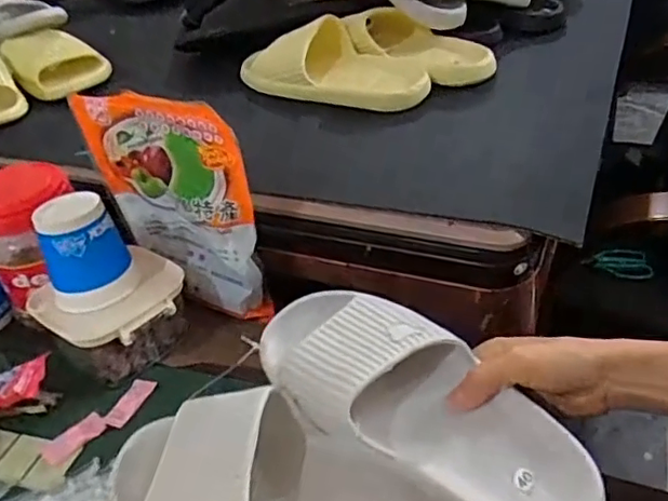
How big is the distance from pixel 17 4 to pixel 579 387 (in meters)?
0.831

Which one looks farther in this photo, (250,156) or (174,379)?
(250,156)

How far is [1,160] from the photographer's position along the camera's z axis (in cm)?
74.3

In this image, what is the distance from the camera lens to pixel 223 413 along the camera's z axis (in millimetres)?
458

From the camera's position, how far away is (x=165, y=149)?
534 mm

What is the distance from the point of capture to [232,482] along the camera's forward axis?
42.2cm

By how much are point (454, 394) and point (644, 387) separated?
12.7 cm

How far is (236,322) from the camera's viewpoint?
0.613 metres

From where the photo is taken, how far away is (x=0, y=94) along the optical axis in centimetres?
78.4

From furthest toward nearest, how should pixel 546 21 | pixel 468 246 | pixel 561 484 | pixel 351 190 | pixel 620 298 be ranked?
pixel 620 298 → pixel 546 21 → pixel 351 190 → pixel 468 246 → pixel 561 484

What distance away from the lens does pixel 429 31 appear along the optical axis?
2.528 ft

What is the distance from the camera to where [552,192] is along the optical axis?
0.619 metres

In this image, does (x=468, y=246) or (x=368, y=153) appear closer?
(x=468, y=246)

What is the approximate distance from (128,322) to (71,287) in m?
0.057

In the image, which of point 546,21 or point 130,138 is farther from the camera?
point 546,21

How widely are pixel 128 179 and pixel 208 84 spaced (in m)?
0.264

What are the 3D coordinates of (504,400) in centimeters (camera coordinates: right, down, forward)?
(11.3, 9.8, 41.6)

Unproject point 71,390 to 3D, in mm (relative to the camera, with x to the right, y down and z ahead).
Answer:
(-220, 117, 569)

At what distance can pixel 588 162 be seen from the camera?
0.611 m

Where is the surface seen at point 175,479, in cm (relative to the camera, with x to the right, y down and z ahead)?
(-10.2, 15.0, 43.8)

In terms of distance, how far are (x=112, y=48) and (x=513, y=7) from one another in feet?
1.949

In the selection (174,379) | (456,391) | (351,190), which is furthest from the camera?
(351,190)

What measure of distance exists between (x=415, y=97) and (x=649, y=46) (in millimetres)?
748
